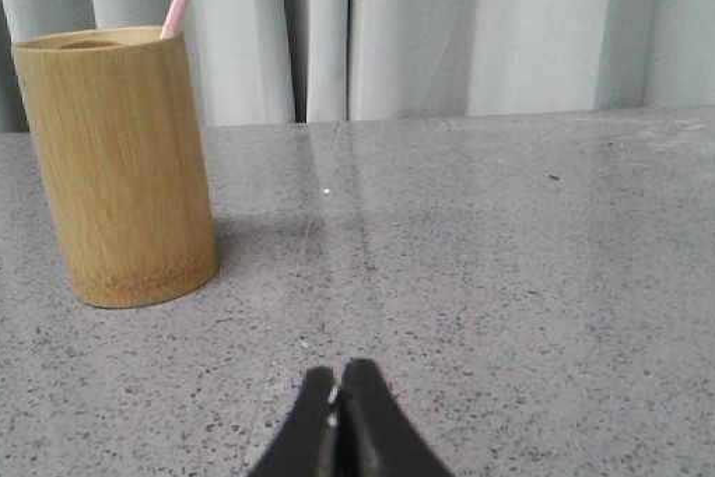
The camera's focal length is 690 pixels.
If the hand keeps moving straight where it points, how far until the fingertips are level with the pale pink chopstick?
A. 3.3 centimetres
B. 12.7 centimetres
C. 24.7 centimetres
D. 6.5 centimetres
Answer: C.
Robot self-check: advance 30 centimetres in gripper direction; still short of the bamboo cup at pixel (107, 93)?
A. Yes
B. No
Answer: B.
The bamboo cup: lateral and vertical shift needed to align the TCP?
A. left 10.6 centimetres and up 1.9 centimetres
B. right 10.6 centimetres and up 1.9 centimetres
Answer: A.
What's the planar correction from the current tool axis to the pale pink chopstick?
A. left 7.9 centimetres and down 5.6 centimetres
B. left 7.9 centimetres and up 5.6 centimetres
C. right 7.9 centimetres and up 5.6 centimetres
D. right 7.9 centimetres and down 5.6 centimetres
Answer: B.
